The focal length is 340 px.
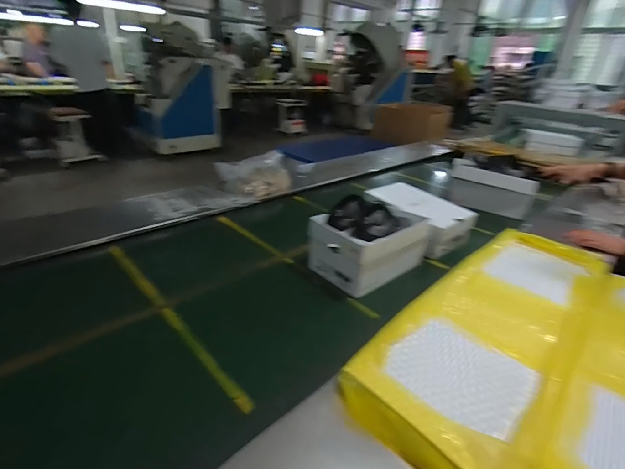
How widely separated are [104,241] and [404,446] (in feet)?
3.186

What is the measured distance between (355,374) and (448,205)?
2.629ft

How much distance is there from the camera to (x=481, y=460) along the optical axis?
45.2 centimetres

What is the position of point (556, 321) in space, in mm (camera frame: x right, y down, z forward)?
(520, 186, 722)

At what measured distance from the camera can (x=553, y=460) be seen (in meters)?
0.449

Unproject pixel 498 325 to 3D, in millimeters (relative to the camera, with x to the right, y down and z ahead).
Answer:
(403, 198, 732)

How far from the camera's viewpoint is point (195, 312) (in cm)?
75.6

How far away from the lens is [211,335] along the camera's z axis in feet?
2.309

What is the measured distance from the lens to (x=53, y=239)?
1254 mm

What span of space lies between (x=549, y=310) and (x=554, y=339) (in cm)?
8.9

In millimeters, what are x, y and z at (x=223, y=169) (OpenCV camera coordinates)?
(-366, -268, 1396)

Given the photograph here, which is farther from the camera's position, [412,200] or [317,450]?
[412,200]

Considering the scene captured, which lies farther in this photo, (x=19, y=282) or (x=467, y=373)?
(x=19, y=282)

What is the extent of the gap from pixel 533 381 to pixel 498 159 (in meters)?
1.067

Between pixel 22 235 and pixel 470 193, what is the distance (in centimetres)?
173.9

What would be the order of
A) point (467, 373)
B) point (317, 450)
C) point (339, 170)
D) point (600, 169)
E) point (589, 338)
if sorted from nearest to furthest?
point (317, 450)
point (467, 373)
point (589, 338)
point (600, 169)
point (339, 170)

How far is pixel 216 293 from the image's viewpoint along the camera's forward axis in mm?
783

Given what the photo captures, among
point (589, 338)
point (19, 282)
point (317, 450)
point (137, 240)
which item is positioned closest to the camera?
point (317, 450)

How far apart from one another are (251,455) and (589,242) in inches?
51.15

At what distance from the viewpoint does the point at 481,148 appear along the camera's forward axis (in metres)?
2.584

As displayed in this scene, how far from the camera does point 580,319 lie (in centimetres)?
71.4

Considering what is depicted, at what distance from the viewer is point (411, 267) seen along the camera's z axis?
0.993 m

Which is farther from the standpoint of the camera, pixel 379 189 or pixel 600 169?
pixel 600 169
